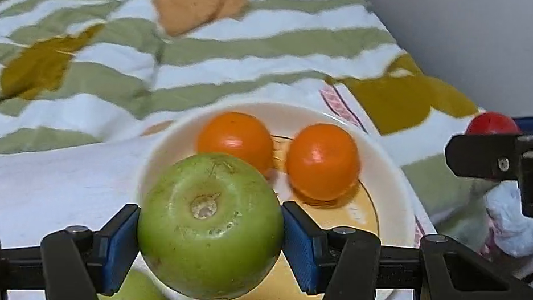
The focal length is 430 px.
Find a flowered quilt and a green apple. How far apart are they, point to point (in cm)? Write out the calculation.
Flowered quilt: pixel (26, 44), depth ≈ 76.0 cm
Green apple: pixel (209, 222), depth ≈ 12.4 cm
Gap in the image plane ≈ 39.6 cm
Depth gap = 76.0 - 12.4 = 63.6 cm
Total distance = sqrt(gap in the image plane^2 + depth gap^2) = sqrt(39.6^2 + 63.6^2) = 74.9 cm
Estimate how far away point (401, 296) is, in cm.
25.7
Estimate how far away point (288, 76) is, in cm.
69.9
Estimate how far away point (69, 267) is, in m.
0.088
